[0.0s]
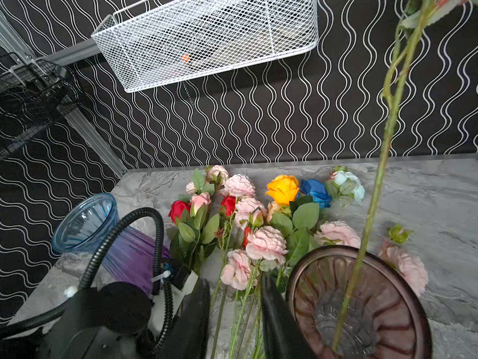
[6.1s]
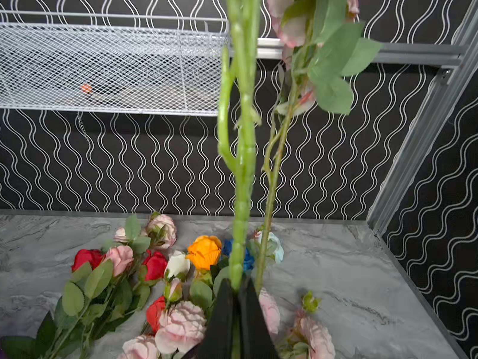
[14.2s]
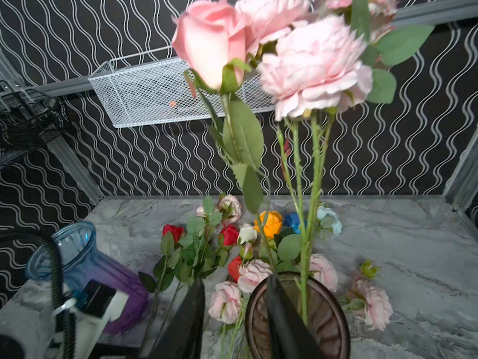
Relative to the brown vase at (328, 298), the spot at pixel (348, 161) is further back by 0.348 m.
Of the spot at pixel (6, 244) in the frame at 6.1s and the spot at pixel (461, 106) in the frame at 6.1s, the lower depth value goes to the spot at pixel (461, 106) in the frame at 6.1s.
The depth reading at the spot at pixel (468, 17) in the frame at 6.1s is 0.358 m.
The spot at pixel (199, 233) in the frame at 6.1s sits 0.517 m from the camera.
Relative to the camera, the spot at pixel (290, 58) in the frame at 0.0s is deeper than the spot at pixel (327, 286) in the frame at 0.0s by 0.234 m.
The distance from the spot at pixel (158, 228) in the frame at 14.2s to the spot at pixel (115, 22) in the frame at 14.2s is 0.519 m.
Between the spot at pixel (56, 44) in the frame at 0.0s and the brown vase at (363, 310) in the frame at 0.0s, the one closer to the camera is the brown vase at (363, 310) in the frame at 0.0s.
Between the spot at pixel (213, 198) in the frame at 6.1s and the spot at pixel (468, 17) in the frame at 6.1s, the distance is 0.618 m.
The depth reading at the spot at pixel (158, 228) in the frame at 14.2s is 0.622 m.
